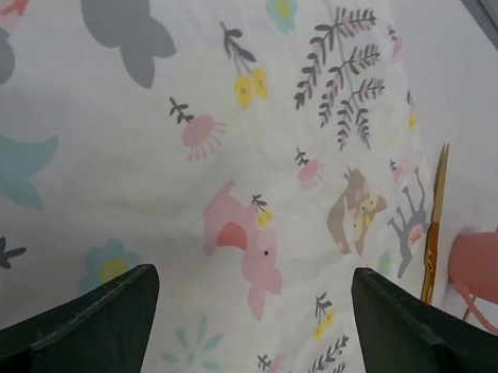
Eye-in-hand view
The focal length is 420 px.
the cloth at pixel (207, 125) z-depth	19.9 cm
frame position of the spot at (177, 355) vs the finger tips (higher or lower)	lower
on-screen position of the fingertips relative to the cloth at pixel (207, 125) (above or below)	below
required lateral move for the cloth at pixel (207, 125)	left
